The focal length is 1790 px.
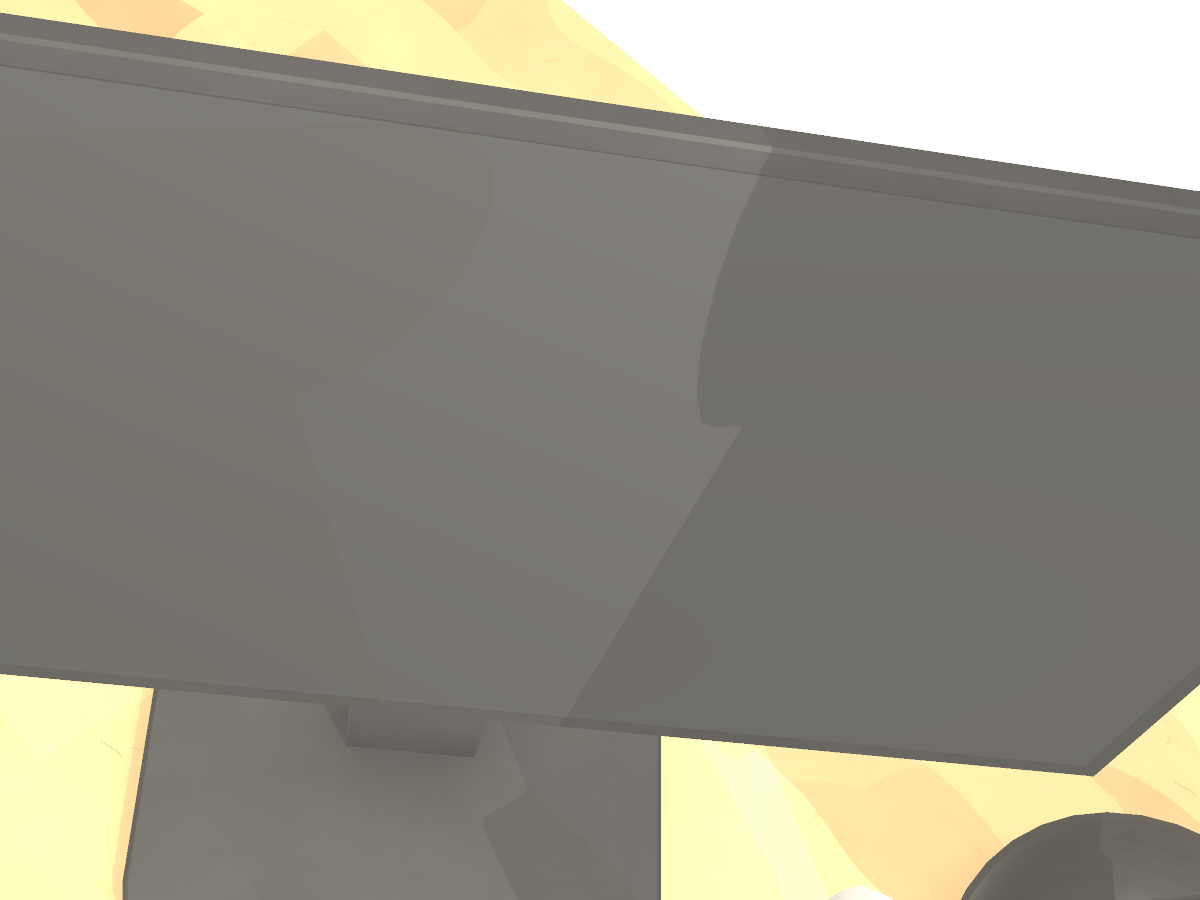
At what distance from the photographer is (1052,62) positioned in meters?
2.240

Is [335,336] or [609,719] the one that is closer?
[335,336]

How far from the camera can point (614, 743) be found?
2.567ft

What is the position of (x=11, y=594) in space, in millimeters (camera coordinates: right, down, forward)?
(-205, 50, 622)

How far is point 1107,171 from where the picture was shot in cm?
215.8

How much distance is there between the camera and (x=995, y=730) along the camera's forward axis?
0.708 metres

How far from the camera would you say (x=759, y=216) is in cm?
44.2

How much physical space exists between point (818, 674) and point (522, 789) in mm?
162

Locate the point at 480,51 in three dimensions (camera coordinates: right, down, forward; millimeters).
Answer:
(-67, -222, 996)

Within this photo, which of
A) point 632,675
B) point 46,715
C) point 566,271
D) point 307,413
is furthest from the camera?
point 46,715

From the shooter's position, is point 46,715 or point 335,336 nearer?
point 335,336

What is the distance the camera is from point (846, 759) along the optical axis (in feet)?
2.662

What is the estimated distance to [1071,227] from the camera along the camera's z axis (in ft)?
1.455

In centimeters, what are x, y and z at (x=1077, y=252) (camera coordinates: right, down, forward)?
(12.1, -5.0, 45.2)

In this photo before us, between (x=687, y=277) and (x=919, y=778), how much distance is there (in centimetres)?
41.9

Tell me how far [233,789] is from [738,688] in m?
0.219

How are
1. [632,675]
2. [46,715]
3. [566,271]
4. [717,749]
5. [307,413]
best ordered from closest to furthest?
[566,271], [307,413], [632,675], [46,715], [717,749]

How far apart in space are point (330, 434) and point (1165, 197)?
24.4 cm

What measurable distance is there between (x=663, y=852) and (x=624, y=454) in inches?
11.47

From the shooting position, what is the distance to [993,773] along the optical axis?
82.2 centimetres

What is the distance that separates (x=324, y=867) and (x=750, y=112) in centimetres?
150.5

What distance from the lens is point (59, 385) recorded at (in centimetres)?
51.1
